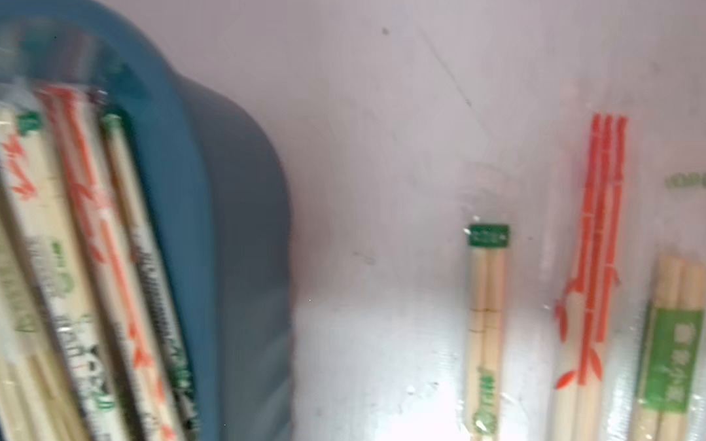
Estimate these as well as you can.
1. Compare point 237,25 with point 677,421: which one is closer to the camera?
Point 677,421
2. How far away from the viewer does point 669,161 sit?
117 mm
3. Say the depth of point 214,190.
96 mm
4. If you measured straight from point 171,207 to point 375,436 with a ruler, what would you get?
107 mm
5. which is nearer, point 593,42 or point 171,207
Point 593,42
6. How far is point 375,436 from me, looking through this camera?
147 mm
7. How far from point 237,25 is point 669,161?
135 mm
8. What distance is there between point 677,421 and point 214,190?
135 mm
